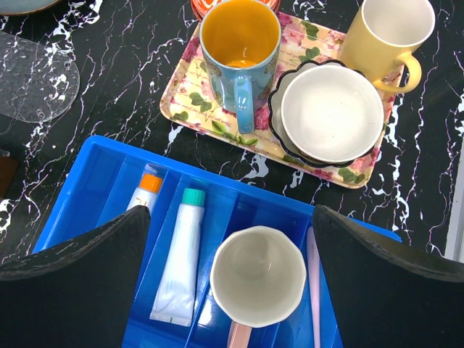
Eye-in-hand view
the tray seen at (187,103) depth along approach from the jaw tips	0.26 meters
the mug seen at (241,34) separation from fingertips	0.26 meters
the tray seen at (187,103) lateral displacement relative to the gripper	0.06 meters left
